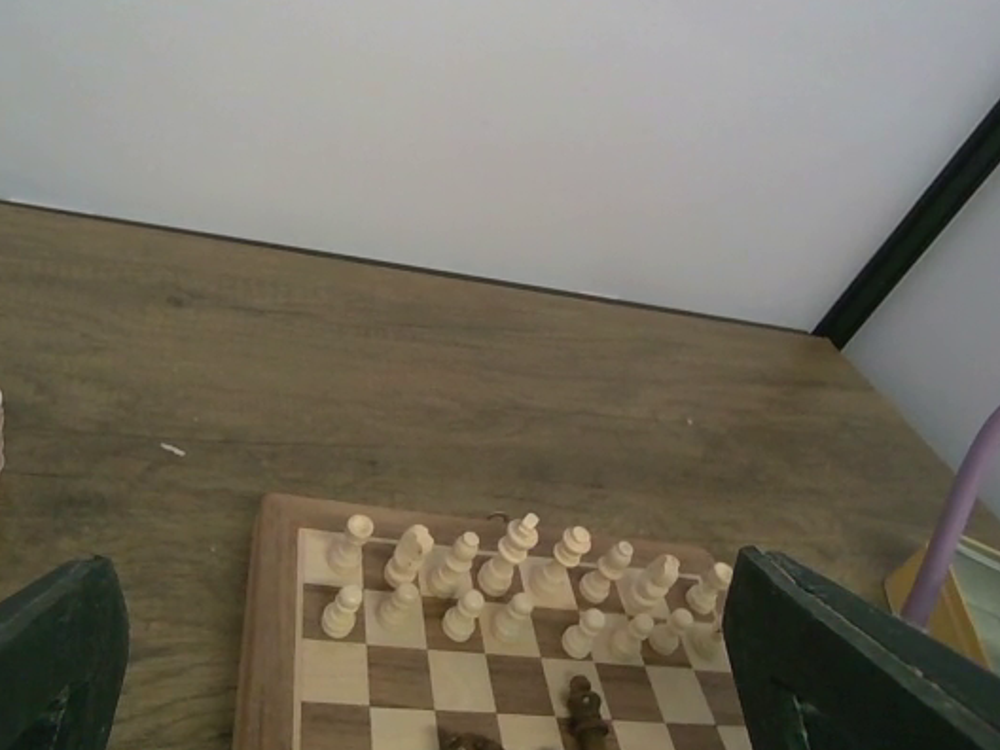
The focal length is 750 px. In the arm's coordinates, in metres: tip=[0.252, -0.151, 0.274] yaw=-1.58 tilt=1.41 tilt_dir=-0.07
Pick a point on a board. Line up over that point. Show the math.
Board: at (362, 703)
Going straight down, the gripper lands: below the picture
Gap right in the picture ≈ 0.052 m
Gap up in the picture ≈ 0.115 m
Picture right, in the arm's axes = (cos(yaw), sin(yaw)) = (cos(-1.58), sin(-1.58)) = (-0.009, -1.000)
Picture up, in the arm's axes = (-sin(yaw), cos(yaw)) = (1.000, -0.009)
Move = gap right * picture right + gap up * picture up = 0.052 * (-0.009, -1.000) + 0.115 * (1.000, -0.009) = (0.115, -0.053) m
New position = tip + move = (0.252, -0.151) + (0.115, -0.053) = (0.367, -0.204) m
Distance to move = sqrt(0.115^2 + (-0.053)^2) = 0.127 m
Already lined up (within 0.02 m)? 0.127 >= 0.02, so no
